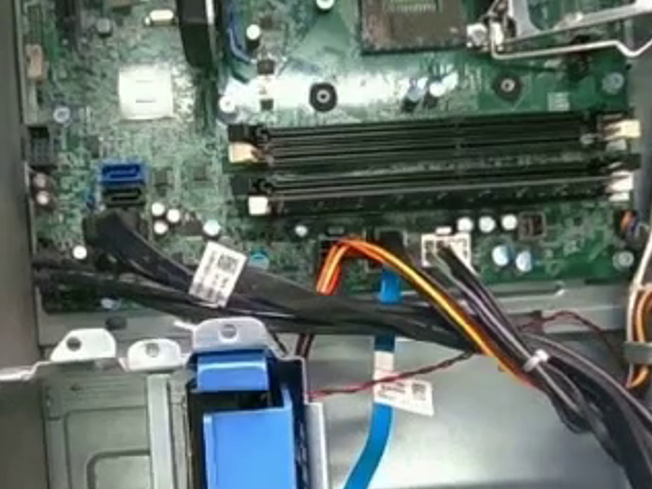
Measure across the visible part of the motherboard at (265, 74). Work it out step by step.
True size ≈ 24.3 cm
Opposite edges: (23, 74), (626, 74)
Size in the image = 626 - 23 = 603 px
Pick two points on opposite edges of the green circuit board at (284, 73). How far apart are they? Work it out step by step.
True size ≈ 24.3 cm
Opposite edges: (23, 73), (626, 73)
Size in the image = 626 - 23 = 603 px
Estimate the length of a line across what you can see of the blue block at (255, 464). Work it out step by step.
True size ≈ 2.1 cm
Opposite edges: (207, 468), (295, 462)
Size in the image = sqrt((295 - 207)^2 + (468 - 462)^2) = 88 px
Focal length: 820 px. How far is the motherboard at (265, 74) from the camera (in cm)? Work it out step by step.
Depth = focal length * true size / size in the image = 820 * 24.3 / 603 = 33.0 cm
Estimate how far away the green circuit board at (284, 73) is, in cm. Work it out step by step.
Depth = focal length * true size / size in the image = 820 * 24.3 / 603 = 33.0 cm
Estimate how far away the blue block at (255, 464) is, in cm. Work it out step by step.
Depth = focal length * true size / size in the image = 820 * 2.1 / 88 = 19.6 cm
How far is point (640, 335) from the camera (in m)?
0.312
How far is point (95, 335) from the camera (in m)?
0.189
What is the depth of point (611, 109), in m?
0.324
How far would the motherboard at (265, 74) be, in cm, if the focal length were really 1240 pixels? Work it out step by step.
Depth = focal length * true size / size in the image = 1240 * 24.3 / 603 = 50.0 cm
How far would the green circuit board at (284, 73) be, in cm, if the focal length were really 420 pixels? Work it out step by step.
Depth = focal length * true size / size in the image = 420 * 24.3 / 603 = 16.9 cm
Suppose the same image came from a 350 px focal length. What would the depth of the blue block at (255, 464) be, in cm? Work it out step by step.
Depth = focal length * true size / size in the image = 350 * 2.1 / 88 = 8.4 cm
